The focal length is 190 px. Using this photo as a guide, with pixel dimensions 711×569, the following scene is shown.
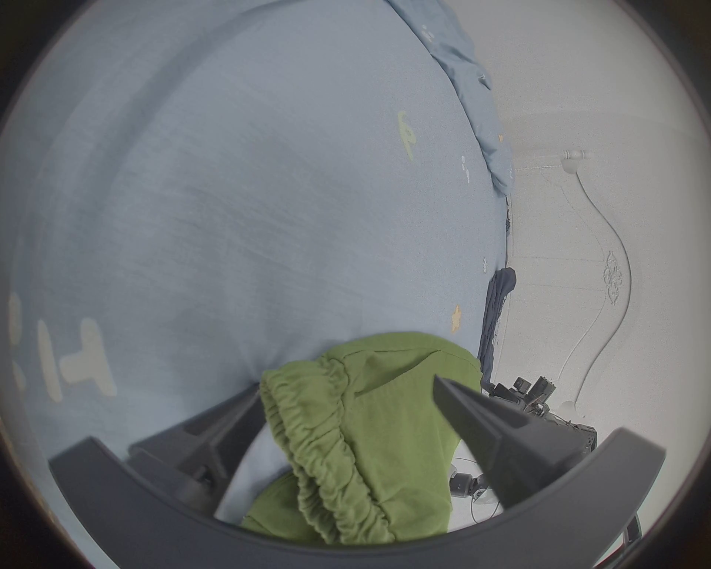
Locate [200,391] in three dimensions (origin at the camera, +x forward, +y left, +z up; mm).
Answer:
(52, 57, -39)

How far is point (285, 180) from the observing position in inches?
2.80

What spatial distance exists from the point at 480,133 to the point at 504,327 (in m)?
0.788

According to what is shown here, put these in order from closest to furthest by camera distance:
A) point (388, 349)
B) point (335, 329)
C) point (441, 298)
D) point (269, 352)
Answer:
1. point (269, 352)
2. point (335, 329)
3. point (388, 349)
4. point (441, 298)

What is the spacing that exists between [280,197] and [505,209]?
1.079 m

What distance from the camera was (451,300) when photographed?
22.2 cm

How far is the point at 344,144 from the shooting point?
90 millimetres

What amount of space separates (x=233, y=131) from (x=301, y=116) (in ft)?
0.115

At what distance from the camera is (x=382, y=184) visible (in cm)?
11.4

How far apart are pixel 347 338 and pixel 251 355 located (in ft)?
0.172

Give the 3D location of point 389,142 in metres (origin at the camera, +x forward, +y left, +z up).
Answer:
(0.116, -0.024, 0.102)

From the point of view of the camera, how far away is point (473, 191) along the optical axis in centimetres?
29.7

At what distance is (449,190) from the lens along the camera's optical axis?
20.1cm

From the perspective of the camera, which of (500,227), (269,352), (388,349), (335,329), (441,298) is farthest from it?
(500,227)

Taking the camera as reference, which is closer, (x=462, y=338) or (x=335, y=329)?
(x=335, y=329)

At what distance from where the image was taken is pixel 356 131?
0.312 ft

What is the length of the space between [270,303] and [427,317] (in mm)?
146

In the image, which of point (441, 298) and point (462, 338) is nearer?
point (441, 298)

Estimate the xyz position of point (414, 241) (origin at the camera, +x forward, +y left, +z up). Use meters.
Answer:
(0.147, -0.047, 0.034)

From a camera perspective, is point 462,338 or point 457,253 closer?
point 457,253

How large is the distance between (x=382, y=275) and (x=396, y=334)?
0.046 meters

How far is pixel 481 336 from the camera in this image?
17.41 inches

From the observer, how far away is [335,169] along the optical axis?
88 millimetres
